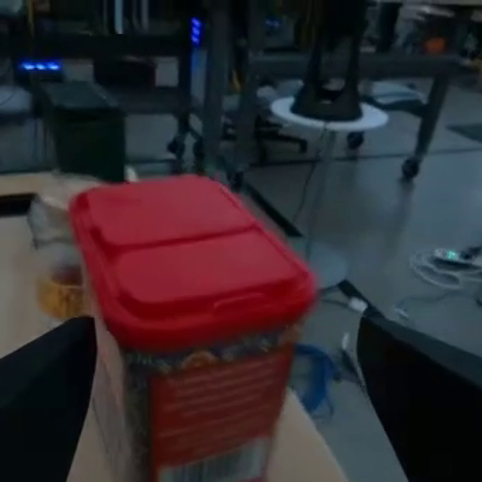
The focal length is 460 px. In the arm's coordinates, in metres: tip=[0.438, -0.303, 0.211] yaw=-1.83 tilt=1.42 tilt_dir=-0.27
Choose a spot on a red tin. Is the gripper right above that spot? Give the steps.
Red tin: pixel (187, 325)
Going straight down, the gripper lands at: (229, 336)
Gap right in the picture ≈ -0.011 m
Gap up in the picture ≈ -0.016 m (measured parallel to the ground, though from here the point appears above the landing spot)
Picture right, in the arm's axes = (cos(yaw), sin(yaw)) = (cos(-1.83), sin(-1.83)) = (-0.256, -0.967)
Picture up, in the arm's axes = (-sin(yaw), cos(yaw)) = (0.967, -0.256)
Move = gap right × picture right + gap up × picture up = -0.011 × (-0.256, -0.967) + (-0.016) × (0.967, -0.256) = (-0.013, 0.015) m
Goal = tip + move = (0.438, -0.303) + (-0.013, 0.015) = (0.425, -0.288) m
Length of the move = √((-0.013)² + 0.015²) = 0.01985 m
Lined up (within 0.02 m)? 0.01985 < 0.02, so yes
